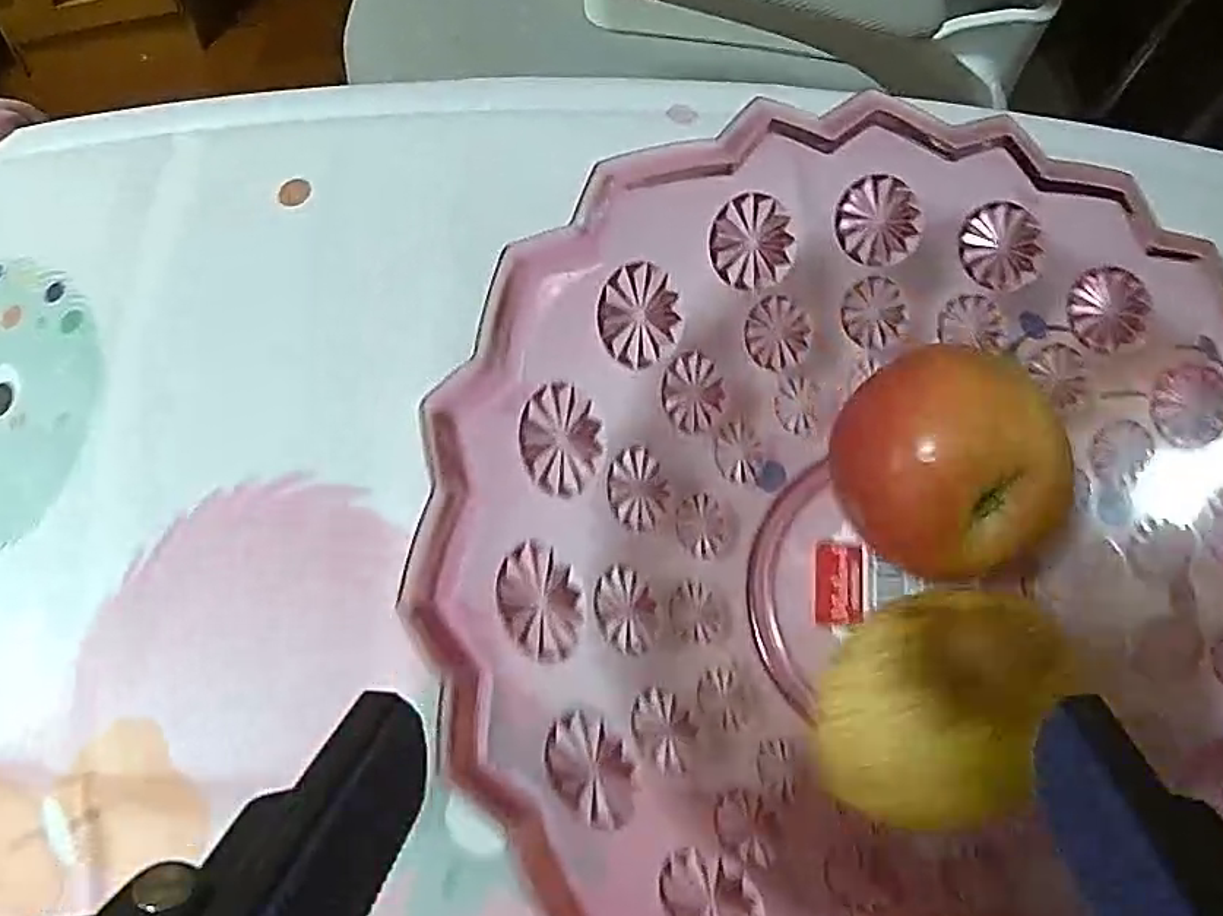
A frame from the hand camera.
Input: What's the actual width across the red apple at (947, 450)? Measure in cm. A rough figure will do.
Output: around 6 centimeters
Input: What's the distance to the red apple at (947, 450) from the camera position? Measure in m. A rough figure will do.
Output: around 0.23 meters
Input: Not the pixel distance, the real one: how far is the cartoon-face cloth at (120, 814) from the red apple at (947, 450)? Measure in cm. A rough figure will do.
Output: around 26 centimeters
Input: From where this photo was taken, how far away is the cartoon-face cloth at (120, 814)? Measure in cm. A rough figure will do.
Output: around 21 centimeters
